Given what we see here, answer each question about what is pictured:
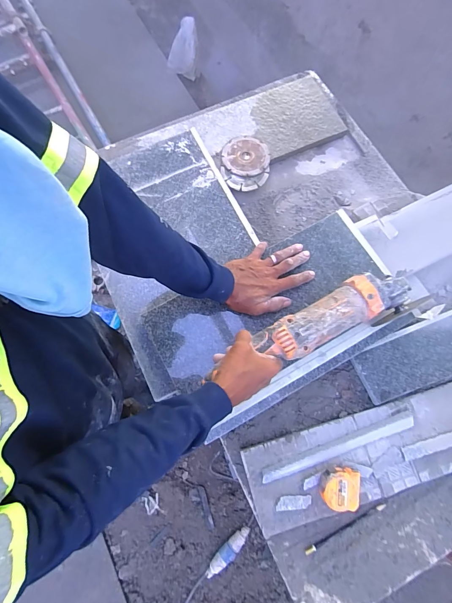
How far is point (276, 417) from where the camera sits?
0.561 m

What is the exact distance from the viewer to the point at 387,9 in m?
1.017

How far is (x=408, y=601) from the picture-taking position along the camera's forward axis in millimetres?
1021

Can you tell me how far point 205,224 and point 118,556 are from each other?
119.4cm

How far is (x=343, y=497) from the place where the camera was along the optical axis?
18.75 inches

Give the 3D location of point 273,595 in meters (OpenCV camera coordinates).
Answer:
(0.164, 1.002, 1.076)

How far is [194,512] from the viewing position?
3.800 feet

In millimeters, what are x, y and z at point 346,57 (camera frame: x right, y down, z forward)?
(466, -944, 1221)

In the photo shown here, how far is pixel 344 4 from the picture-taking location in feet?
3.799

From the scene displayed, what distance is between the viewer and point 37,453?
0.334 m

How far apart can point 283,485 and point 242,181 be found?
584mm

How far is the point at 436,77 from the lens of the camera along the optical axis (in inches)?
37.43

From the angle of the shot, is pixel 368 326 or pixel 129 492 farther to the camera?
pixel 368 326

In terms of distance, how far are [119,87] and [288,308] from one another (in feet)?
6.218

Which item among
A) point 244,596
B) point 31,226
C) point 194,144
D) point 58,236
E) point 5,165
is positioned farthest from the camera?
point 244,596

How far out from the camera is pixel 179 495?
1177 millimetres

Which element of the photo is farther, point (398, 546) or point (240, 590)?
point (240, 590)

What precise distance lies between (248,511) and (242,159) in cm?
117.7

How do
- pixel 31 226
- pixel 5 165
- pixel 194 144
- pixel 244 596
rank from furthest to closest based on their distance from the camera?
pixel 244 596
pixel 194 144
pixel 31 226
pixel 5 165

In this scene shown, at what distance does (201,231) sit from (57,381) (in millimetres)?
385

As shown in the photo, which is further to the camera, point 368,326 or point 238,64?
point 238,64

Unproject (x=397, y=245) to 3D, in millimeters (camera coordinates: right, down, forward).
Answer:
(329, -108, 606)

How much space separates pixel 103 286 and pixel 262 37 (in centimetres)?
152.9
